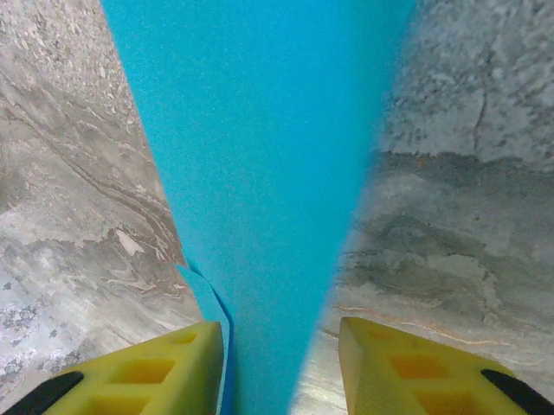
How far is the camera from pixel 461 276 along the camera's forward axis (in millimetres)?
81

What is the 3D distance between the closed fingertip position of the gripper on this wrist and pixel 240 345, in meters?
0.07

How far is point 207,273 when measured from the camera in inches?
5.61

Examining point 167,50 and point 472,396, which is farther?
point 167,50

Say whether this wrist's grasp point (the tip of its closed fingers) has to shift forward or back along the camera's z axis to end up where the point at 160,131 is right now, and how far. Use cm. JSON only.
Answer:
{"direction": "forward", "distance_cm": 1.7}

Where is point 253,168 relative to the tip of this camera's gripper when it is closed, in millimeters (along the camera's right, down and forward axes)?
(-8, -46, 1)

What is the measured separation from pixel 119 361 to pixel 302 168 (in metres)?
0.06

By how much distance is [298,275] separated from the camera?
4.41 inches

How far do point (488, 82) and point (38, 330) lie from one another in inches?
29.81

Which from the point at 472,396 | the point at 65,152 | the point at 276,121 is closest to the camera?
the point at 472,396

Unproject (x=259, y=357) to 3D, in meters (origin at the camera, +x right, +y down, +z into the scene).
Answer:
(-0.009, 0.068, 0.154)

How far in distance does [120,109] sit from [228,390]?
0.417 feet

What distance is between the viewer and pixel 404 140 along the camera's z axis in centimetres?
7.0

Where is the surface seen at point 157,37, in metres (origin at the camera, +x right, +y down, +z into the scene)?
(-0.032, -0.045, 0.088)

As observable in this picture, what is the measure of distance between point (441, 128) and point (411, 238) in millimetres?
29

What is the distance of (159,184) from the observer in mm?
133

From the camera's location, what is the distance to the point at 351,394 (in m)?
0.08

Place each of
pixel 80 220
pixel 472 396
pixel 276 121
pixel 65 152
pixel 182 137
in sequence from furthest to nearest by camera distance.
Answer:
pixel 80 220, pixel 65 152, pixel 182 137, pixel 276 121, pixel 472 396

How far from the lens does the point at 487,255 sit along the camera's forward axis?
0.243 ft

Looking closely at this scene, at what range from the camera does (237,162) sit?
0.316ft

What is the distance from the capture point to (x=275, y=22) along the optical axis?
68 millimetres

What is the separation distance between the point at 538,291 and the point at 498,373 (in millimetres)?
23

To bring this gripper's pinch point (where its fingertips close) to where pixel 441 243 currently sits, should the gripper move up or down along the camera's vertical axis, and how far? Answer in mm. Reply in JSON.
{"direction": "up", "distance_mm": 27}

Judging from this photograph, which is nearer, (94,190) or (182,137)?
(182,137)

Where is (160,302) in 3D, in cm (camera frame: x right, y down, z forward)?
(-7.5, 6.0, 21.5)

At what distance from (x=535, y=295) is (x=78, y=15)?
0.14 metres

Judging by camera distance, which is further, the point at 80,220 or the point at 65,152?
the point at 80,220
